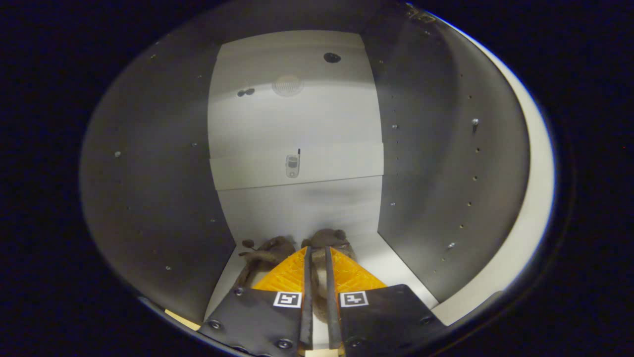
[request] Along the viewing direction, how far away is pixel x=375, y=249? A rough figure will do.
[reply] In camera coordinates, pixel x=375, y=249 has a depth of 30 cm.
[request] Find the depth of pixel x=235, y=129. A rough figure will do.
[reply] Along the camera's viewing axis, pixel x=235, y=129 is 26 cm out.
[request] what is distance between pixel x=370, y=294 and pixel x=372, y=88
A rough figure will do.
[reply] Pixel x=370, y=294 and pixel x=372, y=88 are 37 cm apart.
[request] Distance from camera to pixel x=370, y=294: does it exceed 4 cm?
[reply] Yes
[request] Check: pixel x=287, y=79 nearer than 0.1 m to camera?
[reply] No
